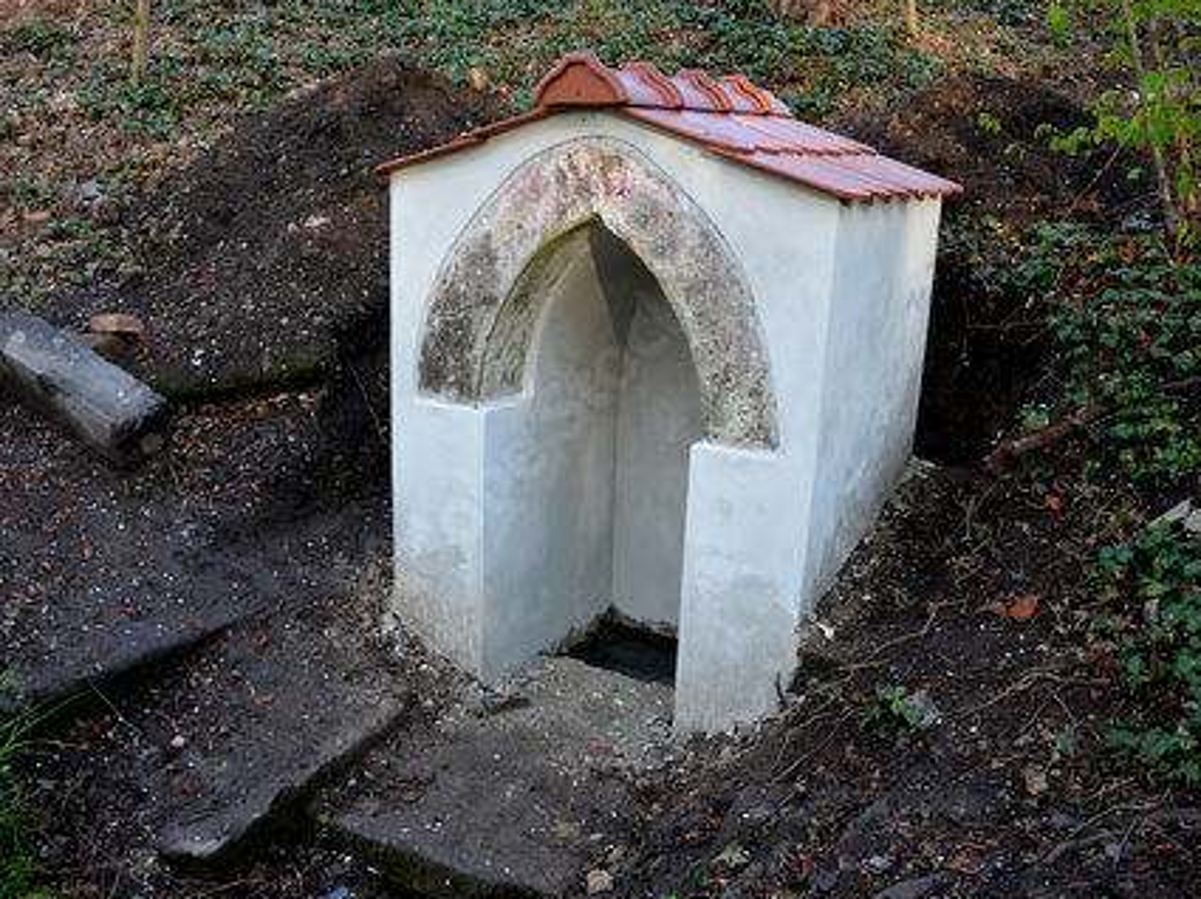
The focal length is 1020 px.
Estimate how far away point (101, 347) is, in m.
6.90
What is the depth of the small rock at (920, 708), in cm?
423.0
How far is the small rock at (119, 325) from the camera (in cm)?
698.8
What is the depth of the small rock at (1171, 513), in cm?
439.1
